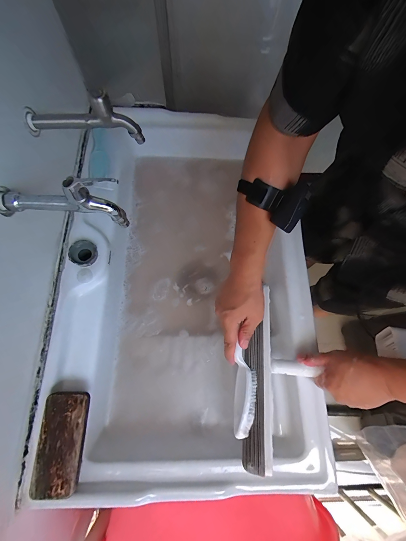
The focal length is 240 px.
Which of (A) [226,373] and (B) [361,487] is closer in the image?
(A) [226,373]

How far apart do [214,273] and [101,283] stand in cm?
25.9

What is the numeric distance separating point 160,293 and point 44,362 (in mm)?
255

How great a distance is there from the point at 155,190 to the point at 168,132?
15.0 cm

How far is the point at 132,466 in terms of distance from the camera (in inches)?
15.71

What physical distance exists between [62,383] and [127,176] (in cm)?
51.7

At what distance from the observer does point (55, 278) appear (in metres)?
0.45

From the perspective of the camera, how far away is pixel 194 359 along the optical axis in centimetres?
53.9

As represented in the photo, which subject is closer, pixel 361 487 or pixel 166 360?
pixel 166 360

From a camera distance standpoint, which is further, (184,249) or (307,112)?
(184,249)

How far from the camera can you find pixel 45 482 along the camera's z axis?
1.147 ft

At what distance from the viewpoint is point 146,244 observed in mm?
607

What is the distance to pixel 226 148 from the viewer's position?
2.227 ft

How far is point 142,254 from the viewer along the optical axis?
60.2cm

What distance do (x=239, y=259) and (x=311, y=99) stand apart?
230 millimetres

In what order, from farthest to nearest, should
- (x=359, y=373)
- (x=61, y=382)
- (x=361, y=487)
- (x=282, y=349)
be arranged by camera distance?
1. (x=361, y=487)
2. (x=282, y=349)
3. (x=61, y=382)
4. (x=359, y=373)

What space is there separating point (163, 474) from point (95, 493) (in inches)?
4.13

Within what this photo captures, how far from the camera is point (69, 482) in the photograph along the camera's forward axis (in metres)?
0.35

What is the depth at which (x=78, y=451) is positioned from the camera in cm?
36.5

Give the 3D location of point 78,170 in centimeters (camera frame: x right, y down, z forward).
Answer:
(-28.3, -22.7, 54.0)

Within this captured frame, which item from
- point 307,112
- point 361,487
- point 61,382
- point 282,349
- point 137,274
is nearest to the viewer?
point 307,112

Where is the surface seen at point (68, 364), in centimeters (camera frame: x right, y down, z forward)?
(-24.7, 17.2, 43.4)

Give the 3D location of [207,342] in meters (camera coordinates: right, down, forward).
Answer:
(0.009, 0.166, 0.542)
